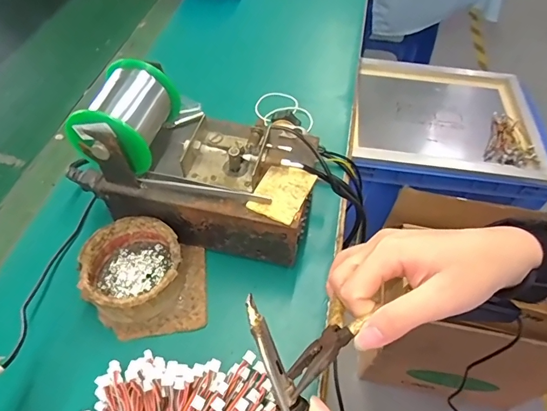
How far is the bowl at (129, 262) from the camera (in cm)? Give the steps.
Endpoints: (78, 261), (181, 261)
Real span ≈ 9.0 cm
Apparent span = 181 - 78 = 103 px
Focal length ≈ 410 px
Depth = focal length · real span / apparent span = 410 · 9.0 / 103 = 35.8 cm
